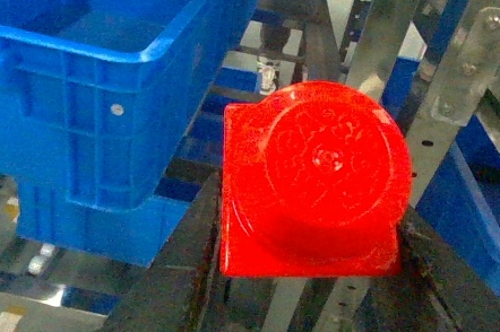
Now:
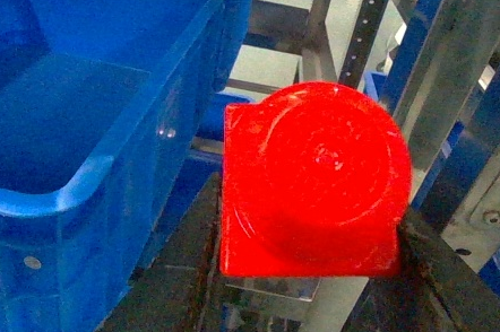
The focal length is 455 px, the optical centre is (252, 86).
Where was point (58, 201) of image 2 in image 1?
[141, 56]
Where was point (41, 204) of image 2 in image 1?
[129, 57]
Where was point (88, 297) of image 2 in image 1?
[148, 151]
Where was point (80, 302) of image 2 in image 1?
[143, 151]
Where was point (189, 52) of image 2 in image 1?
out of view
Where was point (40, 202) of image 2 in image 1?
[129, 56]
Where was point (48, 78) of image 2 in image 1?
[91, 31]
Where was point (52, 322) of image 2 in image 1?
[125, 161]
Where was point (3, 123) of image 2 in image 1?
hidden
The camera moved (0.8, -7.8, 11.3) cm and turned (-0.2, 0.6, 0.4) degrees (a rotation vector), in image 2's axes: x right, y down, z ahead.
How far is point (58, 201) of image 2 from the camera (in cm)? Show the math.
In image 1: (141, 56)
Lens distortion: small
With the camera's turn undone = (141, 56) rotated by (0.2, -0.6, -0.4) degrees = (136, 55)
Disparity in y = 55 − 201 = -146 px
Pixels from centre = 55 − 86 = -31 px
Depth = (focal length × move down − pixels from centre × move ahead) ÷ disparity = (455 × (-7.8) − (-31) × 11.3) ÷ (-146) = (-3549 − (-350.3)) ÷ (-146) = -3198.7 ÷ (-146) = 21.9 cm
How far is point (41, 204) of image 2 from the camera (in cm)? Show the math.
In image 1: (129, 57)
Lens distortion: small
With the camera's turn undone = (129, 57) rotated by (0.2, -0.6, -0.4) degrees = (124, 56)
Disparity in y = 56 − 204 = -148 px
Pixels from centre = 56 − 86 = -30 px
Depth = (focal length × move down − pixels from centre × move ahead) ÷ disparity = (455 × (-7.8) − (-30) × 11.3) ÷ (-148) = (-3549 − (-339)) ÷ (-148) = -3210 ÷ (-148) = 21.7 cm
